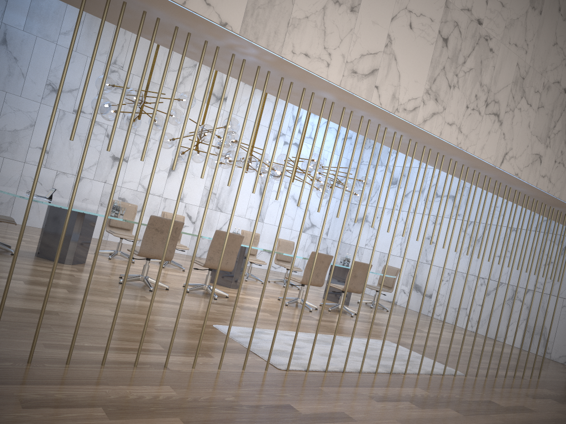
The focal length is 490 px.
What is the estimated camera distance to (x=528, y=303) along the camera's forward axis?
406 inches

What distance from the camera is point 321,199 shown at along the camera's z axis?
443 centimetres

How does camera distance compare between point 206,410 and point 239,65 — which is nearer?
point 206,410

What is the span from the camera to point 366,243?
564 inches

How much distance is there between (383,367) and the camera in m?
5.44

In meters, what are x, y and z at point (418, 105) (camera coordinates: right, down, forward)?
(1.27, -1.01, 4.62)

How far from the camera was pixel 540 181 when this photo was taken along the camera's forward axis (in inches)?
239

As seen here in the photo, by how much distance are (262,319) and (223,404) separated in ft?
10.5

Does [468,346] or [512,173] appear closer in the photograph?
[512,173]

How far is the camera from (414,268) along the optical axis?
1282cm

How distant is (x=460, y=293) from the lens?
458 inches

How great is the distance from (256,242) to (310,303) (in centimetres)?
196

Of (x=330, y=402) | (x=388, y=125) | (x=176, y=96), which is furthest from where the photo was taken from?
(x=176, y=96)

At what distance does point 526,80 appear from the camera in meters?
5.62

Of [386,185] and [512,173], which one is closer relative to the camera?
[512,173]

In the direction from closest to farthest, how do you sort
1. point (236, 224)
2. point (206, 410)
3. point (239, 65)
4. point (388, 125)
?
point (206, 410), point (239, 65), point (388, 125), point (236, 224)

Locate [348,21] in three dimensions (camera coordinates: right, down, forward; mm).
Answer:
(536, -1563, 4013)

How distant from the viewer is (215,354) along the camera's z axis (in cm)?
439

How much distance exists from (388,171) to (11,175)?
31.6 ft

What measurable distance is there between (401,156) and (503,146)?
8599 millimetres

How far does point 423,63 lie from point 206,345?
3.35m

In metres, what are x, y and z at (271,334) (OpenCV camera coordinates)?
(-0.14, 1.41, 5.65)

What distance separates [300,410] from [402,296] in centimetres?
988
